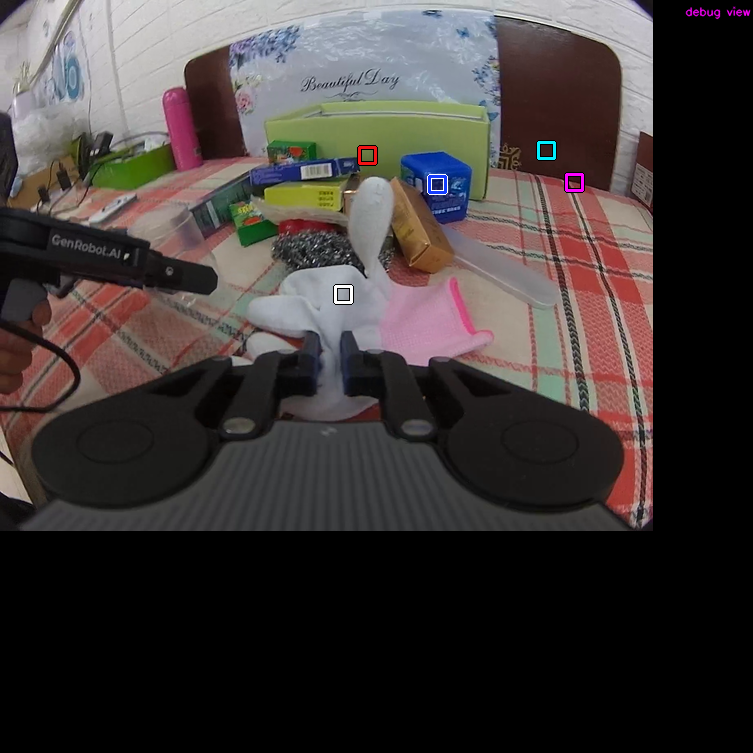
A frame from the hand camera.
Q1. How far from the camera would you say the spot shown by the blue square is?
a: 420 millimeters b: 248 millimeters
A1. b: 248 millimeters

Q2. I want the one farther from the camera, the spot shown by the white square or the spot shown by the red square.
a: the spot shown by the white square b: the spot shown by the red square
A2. b: the spot shown by the red square

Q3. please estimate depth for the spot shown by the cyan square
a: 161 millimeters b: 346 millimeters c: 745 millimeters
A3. b: 346 millimeters

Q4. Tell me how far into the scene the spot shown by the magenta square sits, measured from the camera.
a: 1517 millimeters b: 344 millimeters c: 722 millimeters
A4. b: 344 millimeters

